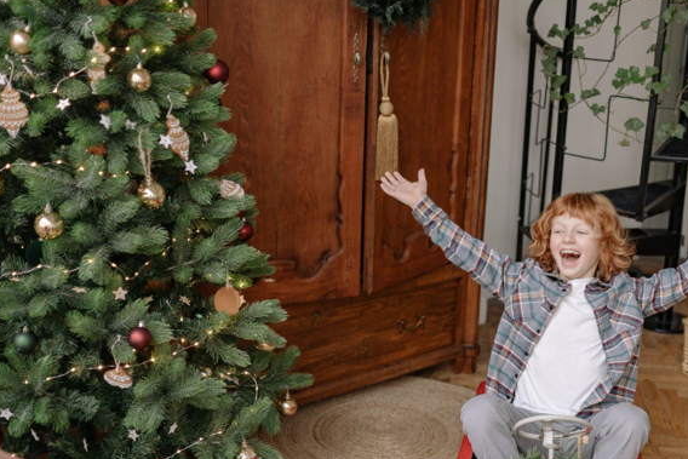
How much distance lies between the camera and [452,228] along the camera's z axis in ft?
7.71

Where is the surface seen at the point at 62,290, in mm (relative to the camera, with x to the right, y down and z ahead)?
(-639, 137, 1859)

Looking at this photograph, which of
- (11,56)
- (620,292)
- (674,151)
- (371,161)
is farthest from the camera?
(674,151)

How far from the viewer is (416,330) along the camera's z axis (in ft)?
10.5

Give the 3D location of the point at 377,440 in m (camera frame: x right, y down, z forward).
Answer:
(0.12, 0.73, 2.84)

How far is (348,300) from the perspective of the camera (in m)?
2.93

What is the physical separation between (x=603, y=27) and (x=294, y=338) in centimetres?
267

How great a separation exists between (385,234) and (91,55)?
1336 mm

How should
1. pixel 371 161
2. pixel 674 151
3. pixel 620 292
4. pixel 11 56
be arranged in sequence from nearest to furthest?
1. pixel 11 56
2. pixel 620 292
3. pixel 371 161
4. pixel 674 151

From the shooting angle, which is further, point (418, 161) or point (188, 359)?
point (418, 161)

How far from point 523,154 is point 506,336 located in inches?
67.9

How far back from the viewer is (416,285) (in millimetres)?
3107

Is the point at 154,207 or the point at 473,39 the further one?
the point at 473,39

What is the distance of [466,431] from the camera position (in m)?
2.15

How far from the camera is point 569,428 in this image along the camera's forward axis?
2.25 m

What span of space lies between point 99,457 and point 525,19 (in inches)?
114

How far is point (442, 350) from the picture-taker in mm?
3314

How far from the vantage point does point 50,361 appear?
1.84 meters

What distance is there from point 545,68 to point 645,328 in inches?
51.8

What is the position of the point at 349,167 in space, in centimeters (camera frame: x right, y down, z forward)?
(2, -20, 269)

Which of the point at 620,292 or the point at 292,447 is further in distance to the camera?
the point at 292,447

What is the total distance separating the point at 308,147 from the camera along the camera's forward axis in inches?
103

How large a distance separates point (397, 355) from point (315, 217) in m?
0.77
